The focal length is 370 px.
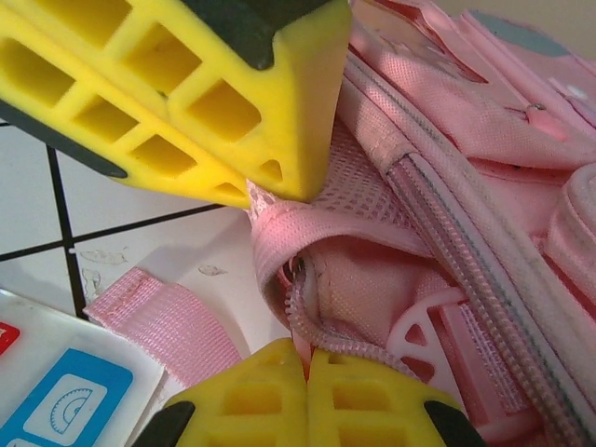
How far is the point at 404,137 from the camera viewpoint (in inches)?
3.58

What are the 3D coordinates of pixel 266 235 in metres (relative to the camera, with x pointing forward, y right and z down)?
(0.074, -0.006, 0.002)

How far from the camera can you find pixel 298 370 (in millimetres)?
75

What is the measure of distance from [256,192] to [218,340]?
3.38 inches

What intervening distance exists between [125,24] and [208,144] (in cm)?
2.2

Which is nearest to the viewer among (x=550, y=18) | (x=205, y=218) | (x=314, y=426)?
(x=314, y=426)

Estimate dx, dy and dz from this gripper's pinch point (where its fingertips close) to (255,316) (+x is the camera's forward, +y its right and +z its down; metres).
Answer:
(0.058, -0.019, 0.002)

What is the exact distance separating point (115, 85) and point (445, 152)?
0.072 metres

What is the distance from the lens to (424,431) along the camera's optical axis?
0.055m

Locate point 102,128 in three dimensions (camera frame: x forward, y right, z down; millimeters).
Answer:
(68, -36, -18)

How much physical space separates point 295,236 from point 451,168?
0.140 ft

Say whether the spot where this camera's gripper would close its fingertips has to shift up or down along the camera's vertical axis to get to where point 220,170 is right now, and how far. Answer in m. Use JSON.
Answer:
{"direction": "up", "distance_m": 0.046}

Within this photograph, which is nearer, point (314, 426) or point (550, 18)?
point (314, 426)

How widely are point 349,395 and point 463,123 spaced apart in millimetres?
95

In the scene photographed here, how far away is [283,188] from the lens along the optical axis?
0.244 ft

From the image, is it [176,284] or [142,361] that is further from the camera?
[176,284]

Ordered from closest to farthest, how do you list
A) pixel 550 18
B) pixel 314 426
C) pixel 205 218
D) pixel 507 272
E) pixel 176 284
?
pixel 314 426
pixel 507 272
pixel 176 284
pixel 205 218
pixel 550 18

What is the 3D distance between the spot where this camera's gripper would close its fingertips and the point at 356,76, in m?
0.077

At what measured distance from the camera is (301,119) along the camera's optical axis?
0.194ft

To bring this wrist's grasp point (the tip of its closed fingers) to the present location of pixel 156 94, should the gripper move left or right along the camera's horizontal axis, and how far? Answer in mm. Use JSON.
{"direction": "left", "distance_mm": 24}

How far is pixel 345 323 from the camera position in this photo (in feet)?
0.286

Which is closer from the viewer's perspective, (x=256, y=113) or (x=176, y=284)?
(x=256, y=113)

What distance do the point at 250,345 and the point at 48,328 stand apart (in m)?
0.073

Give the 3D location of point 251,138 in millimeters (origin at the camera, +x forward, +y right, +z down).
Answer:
(63, -8, -15)

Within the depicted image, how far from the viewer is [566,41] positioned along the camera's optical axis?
427mm

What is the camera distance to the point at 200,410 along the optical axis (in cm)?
6.1

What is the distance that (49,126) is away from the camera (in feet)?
0.217
